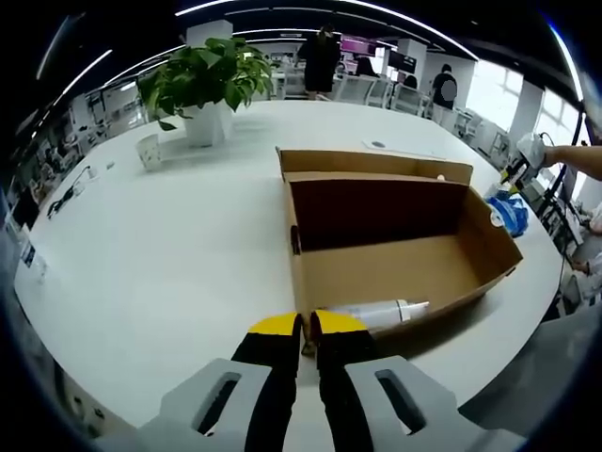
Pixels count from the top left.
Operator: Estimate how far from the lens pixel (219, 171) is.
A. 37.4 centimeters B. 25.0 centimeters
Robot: A.
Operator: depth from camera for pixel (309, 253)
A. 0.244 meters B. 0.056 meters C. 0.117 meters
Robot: A.
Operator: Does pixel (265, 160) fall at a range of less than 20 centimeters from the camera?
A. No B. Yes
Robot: A.
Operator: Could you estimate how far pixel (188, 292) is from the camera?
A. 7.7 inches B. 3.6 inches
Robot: A.
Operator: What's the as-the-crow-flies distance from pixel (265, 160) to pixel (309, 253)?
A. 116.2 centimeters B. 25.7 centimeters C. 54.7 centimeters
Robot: B.
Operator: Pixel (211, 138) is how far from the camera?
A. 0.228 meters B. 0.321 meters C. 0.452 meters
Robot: C.
